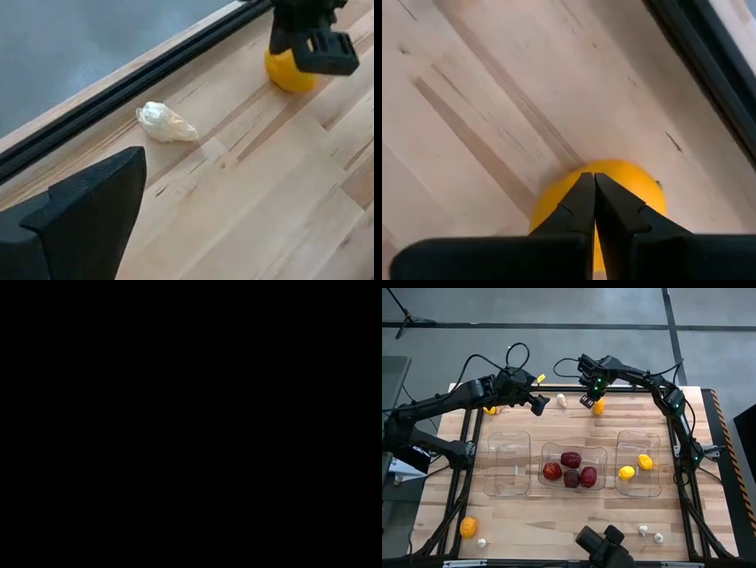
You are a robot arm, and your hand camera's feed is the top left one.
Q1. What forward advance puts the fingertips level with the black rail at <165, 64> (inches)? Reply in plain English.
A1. Around 12.3 inches to go.

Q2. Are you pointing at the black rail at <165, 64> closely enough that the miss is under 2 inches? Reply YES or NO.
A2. NO

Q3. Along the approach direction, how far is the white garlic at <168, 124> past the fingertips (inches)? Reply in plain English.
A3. Estimated 9.3 inches.

